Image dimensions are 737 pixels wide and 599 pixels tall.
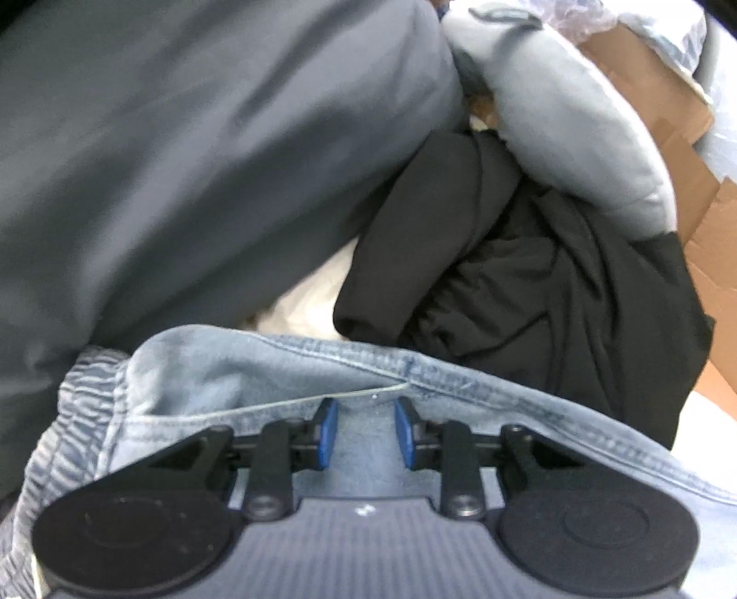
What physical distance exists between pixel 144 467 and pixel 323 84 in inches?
6.56

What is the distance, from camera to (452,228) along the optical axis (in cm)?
17.5

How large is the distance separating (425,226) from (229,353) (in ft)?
0.383

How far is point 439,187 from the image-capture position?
7.14 inches

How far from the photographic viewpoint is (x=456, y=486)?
0.065 meters

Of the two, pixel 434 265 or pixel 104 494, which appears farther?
pixel 434 265

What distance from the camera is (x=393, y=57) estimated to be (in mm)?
144

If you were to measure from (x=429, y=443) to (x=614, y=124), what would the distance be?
0.603 feet

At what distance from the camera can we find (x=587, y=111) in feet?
0.427

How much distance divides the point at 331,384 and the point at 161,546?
107 mm

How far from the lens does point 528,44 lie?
5.14 inches

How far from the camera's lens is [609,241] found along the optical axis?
0.526 ft

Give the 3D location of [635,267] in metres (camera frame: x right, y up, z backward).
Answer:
(0.159, 0.029, -0.155)

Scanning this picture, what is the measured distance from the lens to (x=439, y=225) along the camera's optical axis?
0.175m

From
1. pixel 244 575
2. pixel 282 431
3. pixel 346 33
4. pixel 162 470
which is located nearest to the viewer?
pixel 244 575

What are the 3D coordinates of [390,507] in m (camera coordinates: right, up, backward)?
(0.004, -0.037, -0.058)

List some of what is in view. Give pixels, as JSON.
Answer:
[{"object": "denim", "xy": [322, 363]}, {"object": "rumpled black garment", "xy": [529, 276]}, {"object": "grey neck pillow", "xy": [575, 120]}, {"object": "big dark grey fabric mass", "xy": [193, 138]}]

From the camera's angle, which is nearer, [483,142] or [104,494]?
[104,494]
